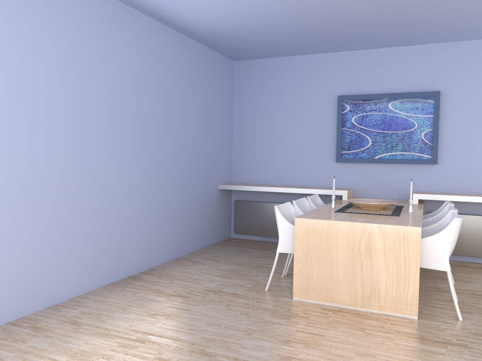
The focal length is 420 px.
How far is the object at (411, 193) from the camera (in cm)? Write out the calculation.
Endpoints: (411, 177), (410, 212)
Real size ≈ 34.6 cm
Size in the image = √((411 − 410)² + (212 − 177)²) = 35 px
Depth = focal length × real size ÷ size in the image = 420 × 34.6 ÷ 35 = 415.2 cm
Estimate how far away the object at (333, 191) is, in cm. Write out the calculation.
Endpoints: (334, 175), (332, 207)
Real size ≈ 34.1 cm
Size in the image = √((334 − 332)² + (207 − 175)²) = 32 px
Depth = focal length × real size ÷ size in the image = 420 × 34.1 ÷ 32 = 447.6 cm
